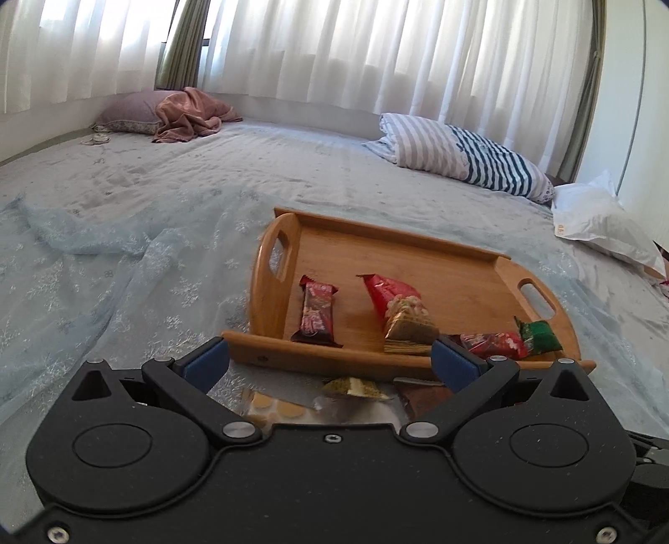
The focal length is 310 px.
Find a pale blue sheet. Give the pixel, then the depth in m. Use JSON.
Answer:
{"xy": [126, 234], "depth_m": 0.301}

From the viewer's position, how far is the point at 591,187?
3.470ft

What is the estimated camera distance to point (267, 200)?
0.441 meters

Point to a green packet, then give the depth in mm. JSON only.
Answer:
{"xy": [540, 335], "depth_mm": 267}

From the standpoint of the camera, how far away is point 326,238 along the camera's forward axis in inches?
16.04

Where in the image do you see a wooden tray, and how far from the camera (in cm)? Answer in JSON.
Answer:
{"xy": [422, 255], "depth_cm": 42.2}

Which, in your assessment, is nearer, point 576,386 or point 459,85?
point 576,386

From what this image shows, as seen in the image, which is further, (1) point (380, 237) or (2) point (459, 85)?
(2) point (459, 85)

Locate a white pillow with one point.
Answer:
(602, 226)

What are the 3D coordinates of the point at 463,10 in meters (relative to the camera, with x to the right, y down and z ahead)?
(0.697, -1.356, 1.151)

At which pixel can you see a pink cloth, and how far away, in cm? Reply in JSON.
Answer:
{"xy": [184, 113], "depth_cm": 87.1}

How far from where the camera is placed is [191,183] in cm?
51.7

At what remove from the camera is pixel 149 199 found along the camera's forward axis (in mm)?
416

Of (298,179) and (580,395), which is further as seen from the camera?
(298,179)

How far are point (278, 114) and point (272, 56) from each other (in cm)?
32.4

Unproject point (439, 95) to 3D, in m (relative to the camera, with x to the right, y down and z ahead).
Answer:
(0.564, -0.891, 1.422)

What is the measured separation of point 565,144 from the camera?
1470 mm

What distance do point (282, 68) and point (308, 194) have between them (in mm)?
1207

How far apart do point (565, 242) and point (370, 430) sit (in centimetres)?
104.1

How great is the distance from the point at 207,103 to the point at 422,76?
1.065 metres

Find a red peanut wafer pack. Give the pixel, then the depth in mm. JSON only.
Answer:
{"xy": [402, 310], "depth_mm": 242}

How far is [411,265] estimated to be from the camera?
392 mm

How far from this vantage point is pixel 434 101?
1439mm
